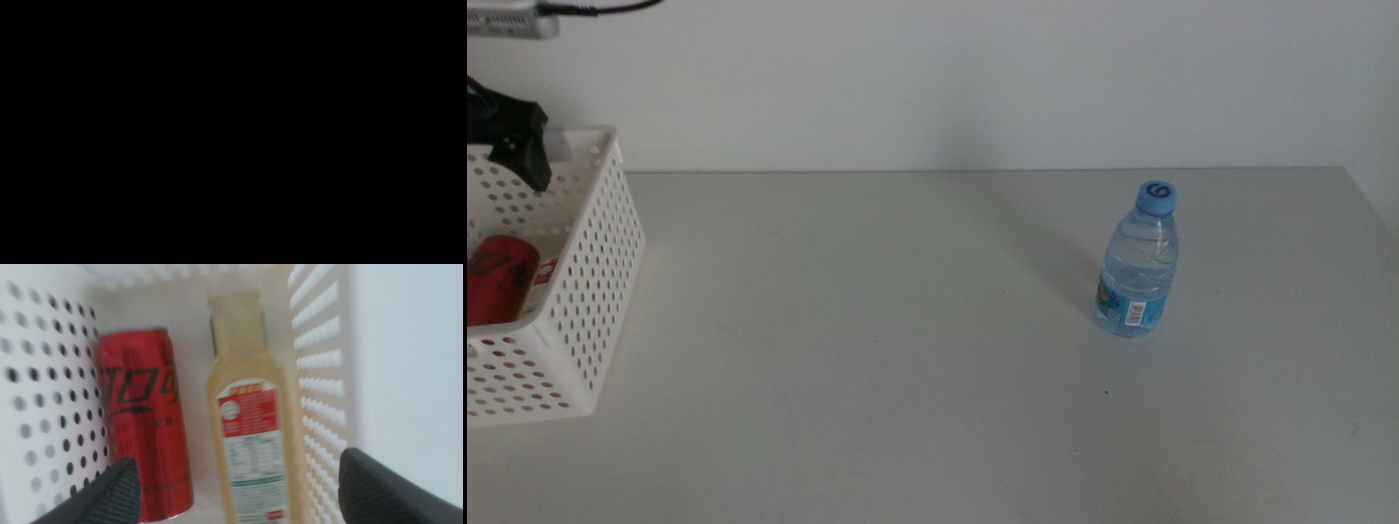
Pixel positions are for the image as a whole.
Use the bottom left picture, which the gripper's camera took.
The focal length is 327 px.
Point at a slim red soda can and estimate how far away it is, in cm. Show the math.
Location: (148, 418)
Edges: (110, 431), (182, 419)
Apparent span = sqrt((182 - 110)**2 + (431 - 419)**2) = 73 px
True span ~ 5.1 cm
Depth = focal length * true span / apparent span = 327 * 5.1 / 73 = 22.8 cm
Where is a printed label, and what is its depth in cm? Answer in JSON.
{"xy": [253, 423], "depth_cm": 20.9}
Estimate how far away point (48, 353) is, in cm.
20.8
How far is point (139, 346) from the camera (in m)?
0.222
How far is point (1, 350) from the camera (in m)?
0.168
